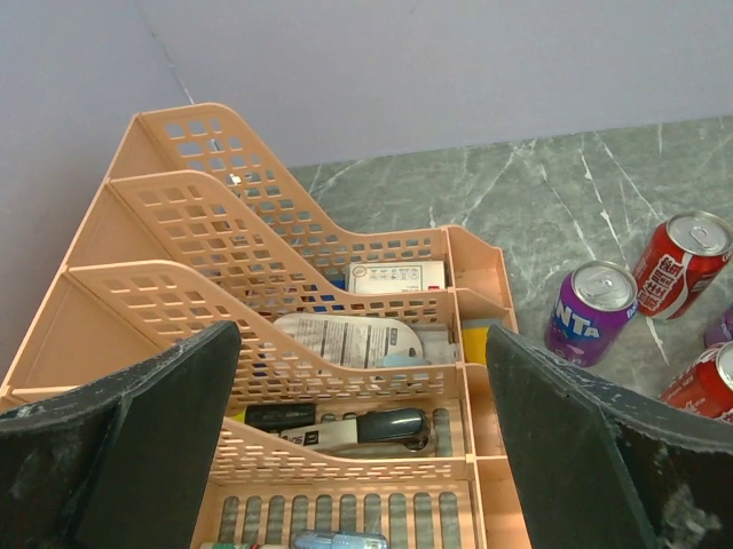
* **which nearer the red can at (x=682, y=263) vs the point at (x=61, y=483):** The point at (x=61, y=483).
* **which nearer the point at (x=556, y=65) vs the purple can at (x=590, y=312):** The purple can at (x=590, y=312).
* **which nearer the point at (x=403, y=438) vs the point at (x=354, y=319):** The point at (x=403, y=438).
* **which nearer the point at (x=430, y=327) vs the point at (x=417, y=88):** The point at (x=430, y=327).
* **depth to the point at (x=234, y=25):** 54.2 centimetres.
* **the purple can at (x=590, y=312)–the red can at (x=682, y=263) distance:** 10.7 centimetres.
